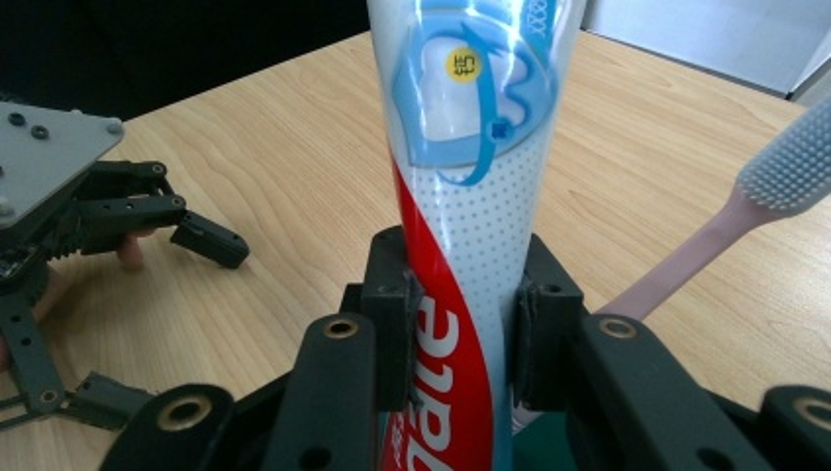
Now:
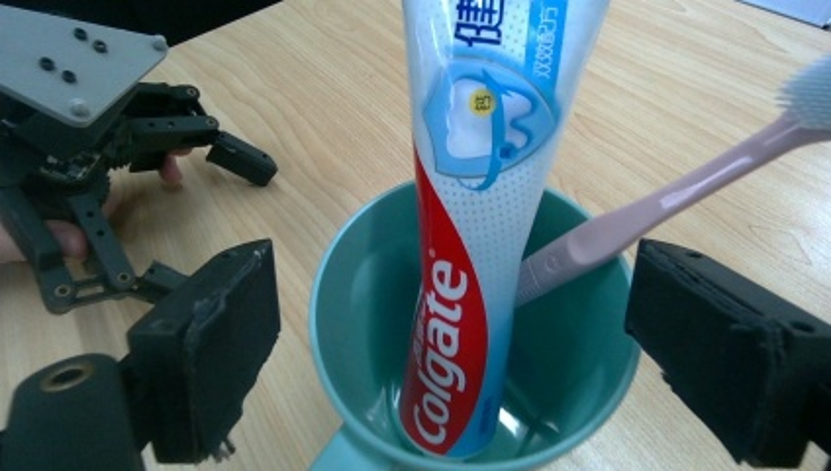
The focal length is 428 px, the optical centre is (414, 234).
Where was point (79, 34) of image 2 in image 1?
[15, 120]
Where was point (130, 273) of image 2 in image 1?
[57, 390]
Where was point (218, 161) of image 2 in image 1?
[184, 244]
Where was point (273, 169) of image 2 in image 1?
[245, 252]
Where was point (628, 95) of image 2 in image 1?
[623, 171]
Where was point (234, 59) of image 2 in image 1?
[213, 127]
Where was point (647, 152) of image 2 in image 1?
[649, 234]
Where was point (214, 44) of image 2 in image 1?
[194, 110]
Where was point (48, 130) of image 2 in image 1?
out of view
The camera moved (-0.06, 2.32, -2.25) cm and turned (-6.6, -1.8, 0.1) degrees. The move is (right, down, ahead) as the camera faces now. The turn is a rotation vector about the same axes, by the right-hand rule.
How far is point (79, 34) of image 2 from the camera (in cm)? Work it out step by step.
Same point in image 1: (15, 120)
Lens distortion: small
With the camera's turn undone = (15, 120) rotated by (6.6, 1.8, -0.1) degrees = (25, 70)
Disparity in x = 25 - 79 = -54 px
Pixels from centre = 25 - 414 = -389 px
Depth = (focal length * move right - pixels from centre * move ahead) / disparity = (428 * (-0.06) - (-389) * (-2.25)) / (-54) = (-25.68 - 875.25) / (-54) = -900.93 / (-54) = 16.7 cm
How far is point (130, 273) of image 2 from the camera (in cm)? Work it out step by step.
Same point in image 1: (57, 390)
Lens distortion: small
With the camera's turn undone = (57, 390) rotated by (6.6, 1.8, -0.1) degrees = (91, 334)
Disparity in y = 334 - 273 = 61 px
Pixels from centre = 334 - 234 = 100 px
Depth = (focal length * move down - pixels from centre * move ahead) / disparity = (428 * 2.32 - 100 * (-2.25)) / 61 = (992.96 - (-225)) / 61 = 1217.96 / 61 = 20.0 cm
